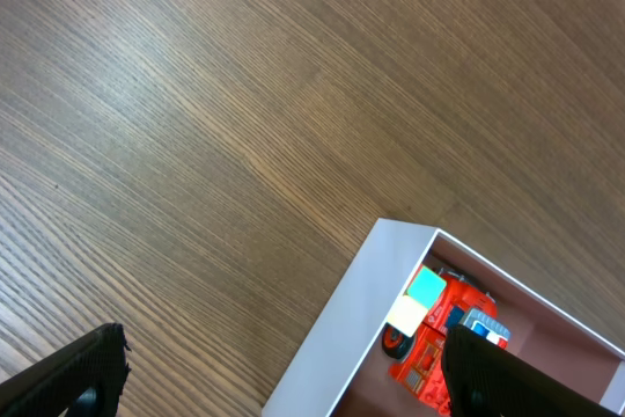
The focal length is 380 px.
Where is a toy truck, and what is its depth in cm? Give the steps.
Pixel: (464, 307)
Edge pixels: (404, 386), (482, 292)
Size in pixels = √((482 - 404)² + (386 - 292)²) = 122 px
Actual size ≈ 9.6 cm
Depth = focal length × actual size / size in pixels = 380 × 9.6 / 122 = 29.9 cm
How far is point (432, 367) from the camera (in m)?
0.275
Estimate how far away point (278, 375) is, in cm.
31.1
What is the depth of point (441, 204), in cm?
33.0
